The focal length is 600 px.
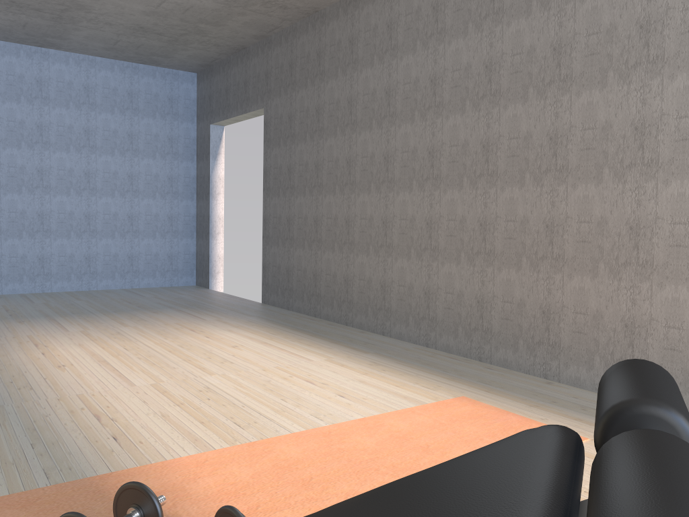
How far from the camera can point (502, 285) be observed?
3.71m

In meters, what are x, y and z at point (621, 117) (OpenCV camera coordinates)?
(1.42, -0.72, 3.06)

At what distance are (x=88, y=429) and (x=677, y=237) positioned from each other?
2.81m

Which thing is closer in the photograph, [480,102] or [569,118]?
[569,118]

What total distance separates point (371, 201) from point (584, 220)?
1.90m

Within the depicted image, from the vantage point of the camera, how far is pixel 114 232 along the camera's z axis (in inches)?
287

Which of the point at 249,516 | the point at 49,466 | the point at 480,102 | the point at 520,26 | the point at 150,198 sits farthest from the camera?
the point at 150,198

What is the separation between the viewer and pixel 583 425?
8.80 ft

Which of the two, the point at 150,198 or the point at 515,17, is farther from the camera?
the point at 150,198

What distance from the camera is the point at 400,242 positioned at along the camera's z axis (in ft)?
14.8

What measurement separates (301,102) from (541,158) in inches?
111

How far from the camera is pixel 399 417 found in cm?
273

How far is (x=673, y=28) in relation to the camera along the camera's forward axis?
284cm

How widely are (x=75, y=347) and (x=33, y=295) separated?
3.07m

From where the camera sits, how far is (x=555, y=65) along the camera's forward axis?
3.37 meters

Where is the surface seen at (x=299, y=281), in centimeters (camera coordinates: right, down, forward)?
(-44, 22, 573)

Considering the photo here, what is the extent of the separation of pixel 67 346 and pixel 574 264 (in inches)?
130

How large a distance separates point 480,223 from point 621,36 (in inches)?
52.1

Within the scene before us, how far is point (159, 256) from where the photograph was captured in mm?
7613

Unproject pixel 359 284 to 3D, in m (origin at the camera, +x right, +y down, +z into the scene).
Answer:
(0.13, 0.21, 4.93)

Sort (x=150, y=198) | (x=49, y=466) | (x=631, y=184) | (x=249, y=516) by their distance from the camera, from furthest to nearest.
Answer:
(x=150, y=198), (x=631, y=184), (x=49, y=466), (x=249, y=516)

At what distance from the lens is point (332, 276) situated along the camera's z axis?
5255mm
